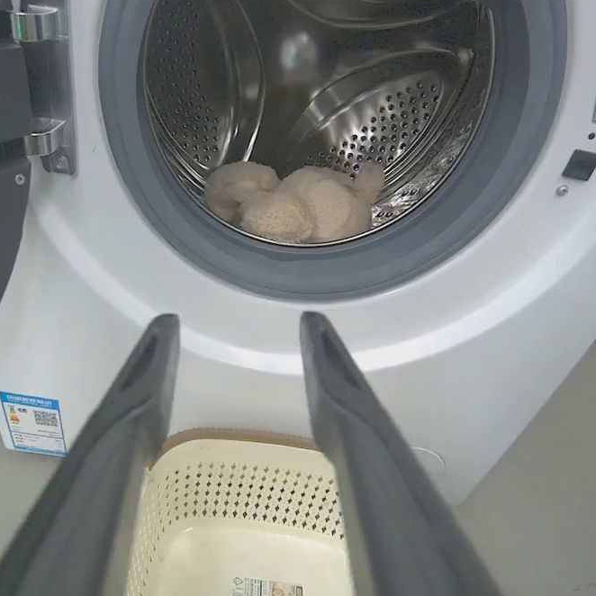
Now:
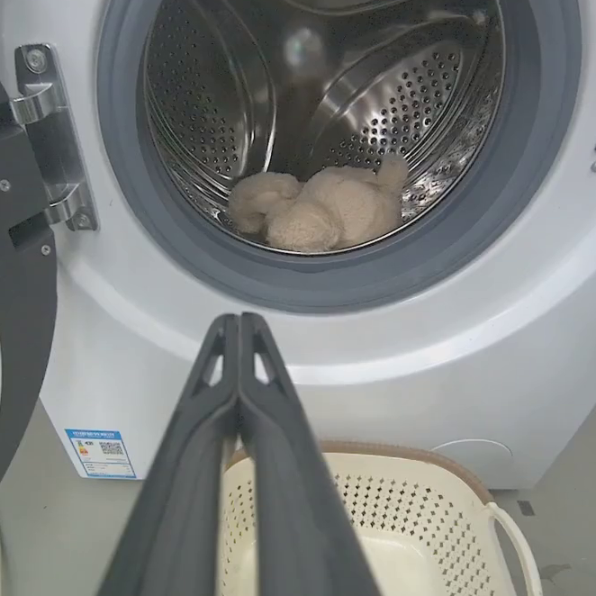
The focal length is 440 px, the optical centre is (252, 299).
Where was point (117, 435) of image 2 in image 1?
[55, 404]
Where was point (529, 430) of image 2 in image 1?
[466, 443]
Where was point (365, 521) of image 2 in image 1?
[298, 521]
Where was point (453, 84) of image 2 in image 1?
[431, 114]
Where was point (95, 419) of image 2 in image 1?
[34, 384]
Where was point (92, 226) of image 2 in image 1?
[69, 170]
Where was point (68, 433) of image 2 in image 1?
[2, 396]
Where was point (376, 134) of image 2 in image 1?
[354, 150]
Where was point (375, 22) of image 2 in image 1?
[369, 42]
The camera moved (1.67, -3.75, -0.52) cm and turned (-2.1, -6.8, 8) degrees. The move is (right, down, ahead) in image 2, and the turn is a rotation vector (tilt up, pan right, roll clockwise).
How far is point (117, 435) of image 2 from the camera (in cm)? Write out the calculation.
Same point in image 1: (55, 404)
Lens distortion: small
Corrected for the turn = (55, 404) rotated by (2.1, 6.8, -8) degrees = (130, 405)
Parallax in y = 405 - 435 = -30 px
Pixels from centre = 405 - 299 = 106 px
Depth = (focal length · move down - pixels from centre · move ahead) / parallax = (440 · (-3.75) - 106 · (-0.52)) / (-30) = (-1650 - (-55.12)) / (-30) = -1594.88 / (-30) = 53.2 cm
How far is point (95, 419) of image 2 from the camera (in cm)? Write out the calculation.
Same point in image 1: (34, 384)
Lens distortion: small
Corrected for the turn = (34, 384) rotated by (2.1, 6.8, -8) degrees = (109, 388)
Parallax in y = 388 - 419 = -31 px
Pixels from centre = 388 - 299 = 89 px
Depth = (focal length · move down - pixels from centre · move ahead) / parallax = (440 · (-3.75) - 89 · (-0.52)) / (-31) = (-1650 - (-46.28)) / (-31) = -1603.72 / (-31) = 51.7 cm
